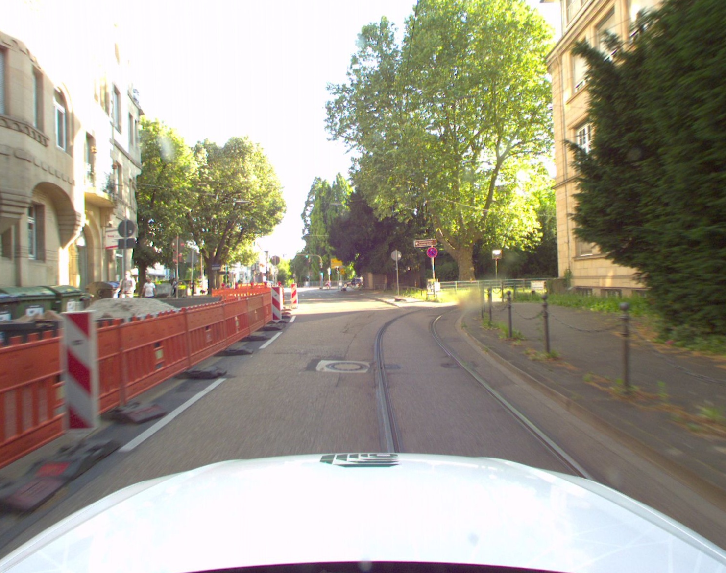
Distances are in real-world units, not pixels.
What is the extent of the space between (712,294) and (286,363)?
22.4 feet

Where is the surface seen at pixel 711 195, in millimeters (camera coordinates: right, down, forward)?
(4976, -1289, 6887)

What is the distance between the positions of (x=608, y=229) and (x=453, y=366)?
457cm

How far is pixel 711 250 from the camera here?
6.99 metres

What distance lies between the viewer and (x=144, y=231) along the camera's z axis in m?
35.6

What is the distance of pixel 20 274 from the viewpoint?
13.8 metres

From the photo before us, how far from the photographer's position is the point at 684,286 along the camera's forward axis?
8.03 meters

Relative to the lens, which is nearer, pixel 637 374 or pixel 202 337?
pixel 637 374

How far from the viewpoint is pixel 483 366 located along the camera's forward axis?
8246mm

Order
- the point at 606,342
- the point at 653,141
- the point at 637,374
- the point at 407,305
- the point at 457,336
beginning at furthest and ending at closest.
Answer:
the point at 407,305 → the point at 457,336 → the point at 606,342 → the point at 653,141 → the point at 637,374

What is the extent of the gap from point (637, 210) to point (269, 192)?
44.5m

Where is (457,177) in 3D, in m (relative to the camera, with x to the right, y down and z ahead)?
(6.34, -7.30, 32.04)

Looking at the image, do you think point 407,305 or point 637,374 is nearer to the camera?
point 637,374

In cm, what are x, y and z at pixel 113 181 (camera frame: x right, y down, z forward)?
(-1241, -514, 2318)

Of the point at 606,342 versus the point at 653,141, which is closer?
the point at 653,141

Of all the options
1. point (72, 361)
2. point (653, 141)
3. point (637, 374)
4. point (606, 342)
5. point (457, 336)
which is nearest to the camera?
point (72, 361)

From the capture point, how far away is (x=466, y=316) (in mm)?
16778

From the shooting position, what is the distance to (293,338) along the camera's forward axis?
39.8 ft

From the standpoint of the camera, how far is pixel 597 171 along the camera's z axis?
31.0ft

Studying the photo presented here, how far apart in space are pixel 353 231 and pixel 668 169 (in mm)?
39034

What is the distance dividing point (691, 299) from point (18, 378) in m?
8.92

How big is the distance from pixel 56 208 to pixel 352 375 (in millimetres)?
13963

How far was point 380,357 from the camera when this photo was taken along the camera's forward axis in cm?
957
